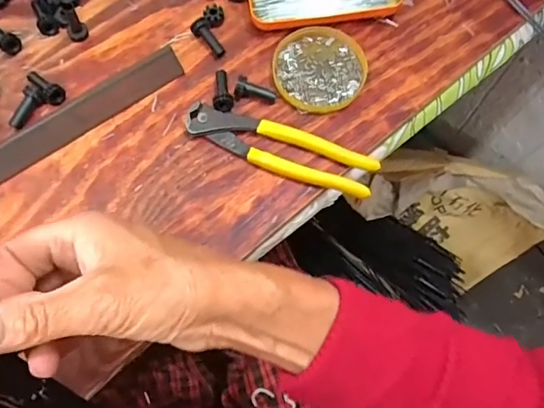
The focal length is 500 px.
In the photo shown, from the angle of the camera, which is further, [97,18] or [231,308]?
[97,18]

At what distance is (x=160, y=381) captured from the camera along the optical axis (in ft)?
2.037

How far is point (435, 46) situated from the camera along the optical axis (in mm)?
475

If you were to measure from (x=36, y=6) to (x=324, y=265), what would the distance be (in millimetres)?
846

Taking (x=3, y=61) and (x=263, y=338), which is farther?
(x=3, y=61)

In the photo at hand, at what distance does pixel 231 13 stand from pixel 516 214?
892 mm

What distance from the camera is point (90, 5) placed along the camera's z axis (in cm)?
47.8

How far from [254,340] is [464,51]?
36.0 cm

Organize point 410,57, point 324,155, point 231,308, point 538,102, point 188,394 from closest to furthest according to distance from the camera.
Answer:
point 231,308
point 324,155
point 410,57
point 188,394
point 538,102

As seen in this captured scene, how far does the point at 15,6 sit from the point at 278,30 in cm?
25.1

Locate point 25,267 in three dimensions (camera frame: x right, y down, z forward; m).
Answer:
(-0.121, 0.031, 0.247)

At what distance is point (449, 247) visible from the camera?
1.202m

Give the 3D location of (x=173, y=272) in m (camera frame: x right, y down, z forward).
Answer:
(-0.046, 0.032, 0.233)

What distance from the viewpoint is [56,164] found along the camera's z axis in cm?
42.1

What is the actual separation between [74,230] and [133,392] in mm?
390

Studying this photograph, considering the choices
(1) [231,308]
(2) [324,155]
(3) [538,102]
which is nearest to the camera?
(1) [231,308]

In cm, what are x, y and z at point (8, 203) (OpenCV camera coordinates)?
(-21.6, -0.1, 41.2)

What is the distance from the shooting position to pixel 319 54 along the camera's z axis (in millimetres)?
465

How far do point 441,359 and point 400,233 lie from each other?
910mm

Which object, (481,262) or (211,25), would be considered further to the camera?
(481,262)

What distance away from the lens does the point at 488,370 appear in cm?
26.6

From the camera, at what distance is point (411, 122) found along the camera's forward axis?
1.551 feet

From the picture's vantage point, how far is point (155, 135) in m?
0.434
